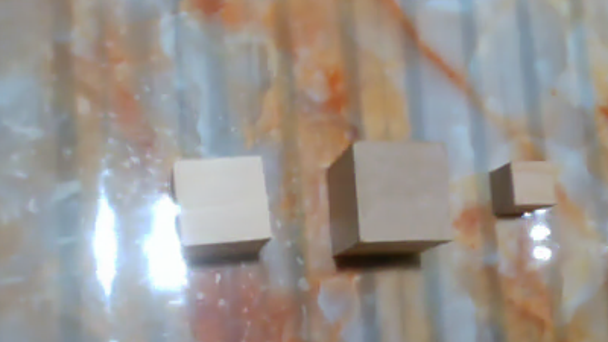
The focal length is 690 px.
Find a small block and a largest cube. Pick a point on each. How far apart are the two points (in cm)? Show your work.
Small block: pixel (523, 178), depth ≈ 44.9 cm
Largest cube: pixel (388, 175), depth ≈ 39.2 cm
Offset in the image plane ≈ 9.4 cm
Depth offset = 44.9 - 39.2 = 5.7 cm
Straight-line distance = sqrt(offset in the image plane^2 + depth offset^2) = sqrt(9.4^2 + 5.7^2) = 11.0 cm
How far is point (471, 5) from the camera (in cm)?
49.3
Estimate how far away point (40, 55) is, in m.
0.413
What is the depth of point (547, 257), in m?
0.479
